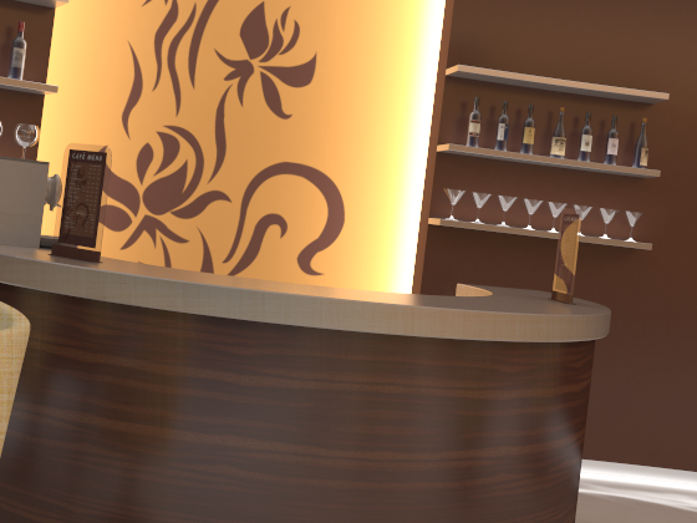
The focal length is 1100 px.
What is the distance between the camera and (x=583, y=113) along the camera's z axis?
647 centimetres

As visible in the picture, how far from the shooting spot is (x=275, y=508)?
362 cm

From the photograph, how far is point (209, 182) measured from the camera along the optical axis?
6711 millimetres

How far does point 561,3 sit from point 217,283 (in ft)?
12.0

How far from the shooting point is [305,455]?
11.9 ft

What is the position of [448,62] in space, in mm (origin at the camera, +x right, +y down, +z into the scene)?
(581, -1151, 6335)

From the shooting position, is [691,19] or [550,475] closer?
[550,475]

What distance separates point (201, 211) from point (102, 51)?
110cm

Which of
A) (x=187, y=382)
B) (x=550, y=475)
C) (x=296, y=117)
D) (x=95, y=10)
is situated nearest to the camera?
(x=187, y=382)

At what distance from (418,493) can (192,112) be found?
11.6 feet

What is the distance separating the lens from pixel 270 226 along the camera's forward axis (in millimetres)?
6855

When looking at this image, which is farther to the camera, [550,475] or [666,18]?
[666,18]

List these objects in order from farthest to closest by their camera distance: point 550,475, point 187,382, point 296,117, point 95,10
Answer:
point 296,117, point 95,10, point 550,475, point 187,382

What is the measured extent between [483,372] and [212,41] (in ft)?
11.6

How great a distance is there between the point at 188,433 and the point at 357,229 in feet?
11.7

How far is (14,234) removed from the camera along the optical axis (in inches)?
171

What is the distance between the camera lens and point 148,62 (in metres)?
6.54

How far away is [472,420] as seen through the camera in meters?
3.84

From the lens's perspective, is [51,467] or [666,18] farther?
[666,18]

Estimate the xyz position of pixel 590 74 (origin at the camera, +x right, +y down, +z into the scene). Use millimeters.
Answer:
(1436, -1110, 6457)

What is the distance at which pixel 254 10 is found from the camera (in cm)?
672

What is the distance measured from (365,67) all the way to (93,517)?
3992 millimetres

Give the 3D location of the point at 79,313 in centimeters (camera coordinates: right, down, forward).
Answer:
(-90, 17, 372)
